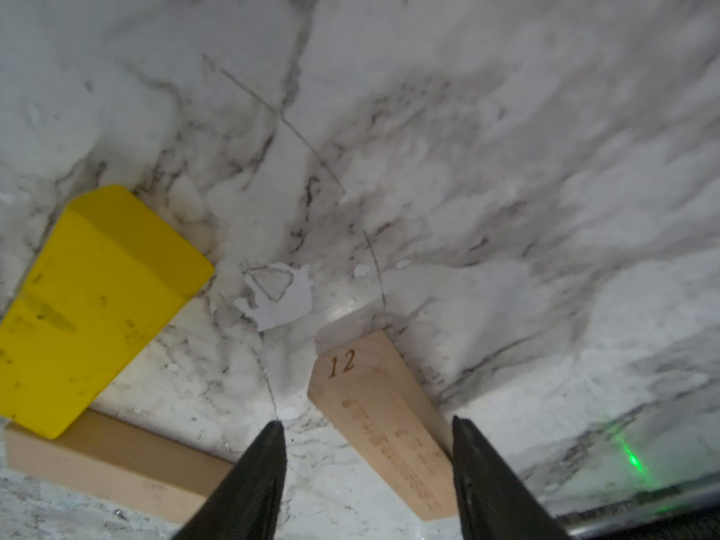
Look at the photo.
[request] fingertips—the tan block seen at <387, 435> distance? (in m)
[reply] 0.011
